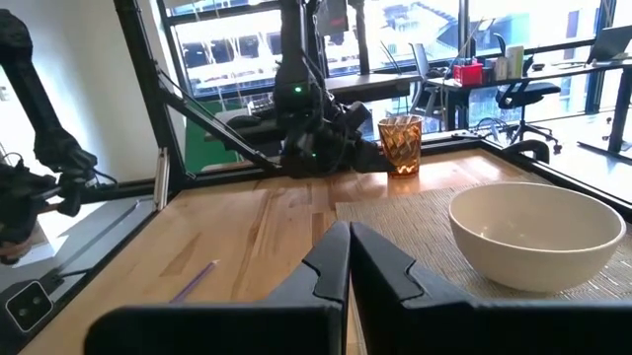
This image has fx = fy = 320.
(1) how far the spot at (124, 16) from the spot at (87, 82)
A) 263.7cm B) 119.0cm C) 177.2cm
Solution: A)
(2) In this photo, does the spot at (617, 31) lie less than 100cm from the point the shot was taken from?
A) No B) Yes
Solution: A)
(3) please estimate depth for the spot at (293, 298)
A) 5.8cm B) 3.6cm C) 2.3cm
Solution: A)
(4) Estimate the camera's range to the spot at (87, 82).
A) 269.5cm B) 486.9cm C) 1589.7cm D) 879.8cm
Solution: A)
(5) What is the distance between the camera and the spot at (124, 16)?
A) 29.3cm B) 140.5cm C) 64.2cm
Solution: C)
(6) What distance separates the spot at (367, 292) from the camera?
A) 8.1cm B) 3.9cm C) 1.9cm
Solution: A)
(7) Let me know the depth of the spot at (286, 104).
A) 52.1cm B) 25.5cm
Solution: A)
